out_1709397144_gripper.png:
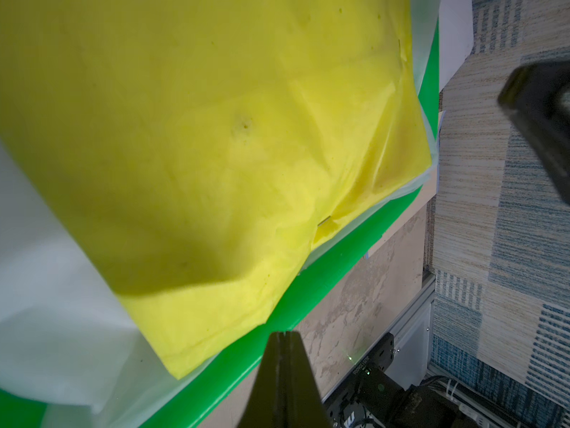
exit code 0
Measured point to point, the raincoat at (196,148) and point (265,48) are 0.042 metres apart.
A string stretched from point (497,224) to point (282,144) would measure 0.551 metres.
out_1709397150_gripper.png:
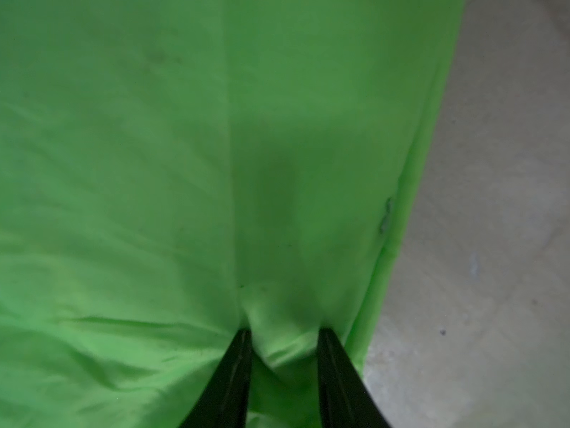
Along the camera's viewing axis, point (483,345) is 0.093 metres out.
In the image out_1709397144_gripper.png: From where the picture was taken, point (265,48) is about 0.086 metres away.
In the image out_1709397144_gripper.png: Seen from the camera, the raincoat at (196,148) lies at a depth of 0.083 metres.
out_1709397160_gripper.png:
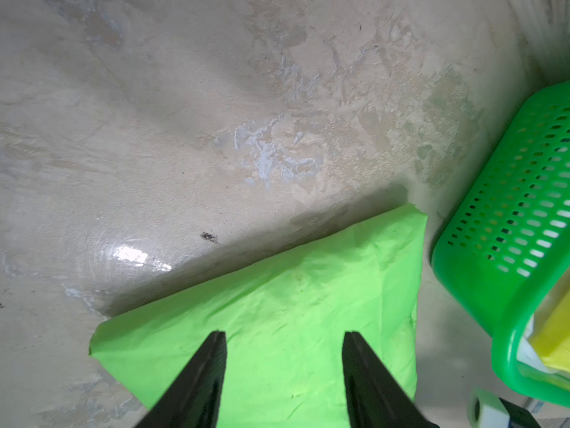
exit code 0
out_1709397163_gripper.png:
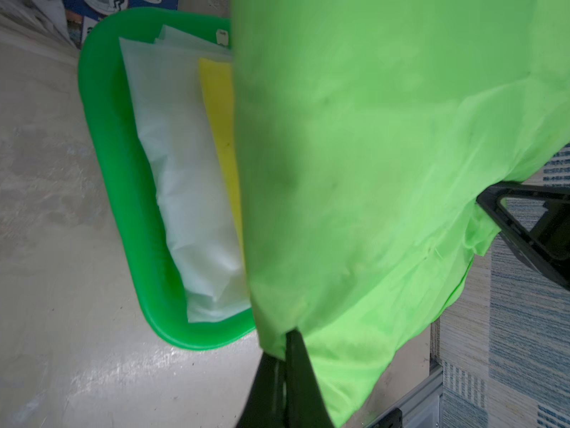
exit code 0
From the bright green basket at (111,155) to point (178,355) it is 0.232 metres.
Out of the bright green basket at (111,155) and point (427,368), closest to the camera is the bright green basket at (111,155).
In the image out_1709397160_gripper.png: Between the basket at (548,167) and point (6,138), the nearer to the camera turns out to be point (6,138).
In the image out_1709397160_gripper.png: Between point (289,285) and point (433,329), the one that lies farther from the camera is point (433,329).
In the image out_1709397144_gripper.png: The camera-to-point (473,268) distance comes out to 0.517 metres.
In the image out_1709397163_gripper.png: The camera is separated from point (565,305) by 0.462 metres.
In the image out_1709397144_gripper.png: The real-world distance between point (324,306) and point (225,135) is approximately 0.299 metres.
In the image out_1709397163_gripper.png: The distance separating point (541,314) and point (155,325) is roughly 0.717 metres.
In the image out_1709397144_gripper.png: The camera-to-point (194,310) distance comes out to 0.102 metres.
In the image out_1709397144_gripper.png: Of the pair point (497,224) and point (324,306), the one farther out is point (497,224).
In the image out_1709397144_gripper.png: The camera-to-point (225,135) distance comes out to 0.087 metres.
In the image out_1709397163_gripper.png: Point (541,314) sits 0.492 metres from the camera.
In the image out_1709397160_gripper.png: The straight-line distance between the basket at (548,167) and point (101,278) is 0.335 metres.
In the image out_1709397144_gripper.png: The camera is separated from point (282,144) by 0.100 metres.
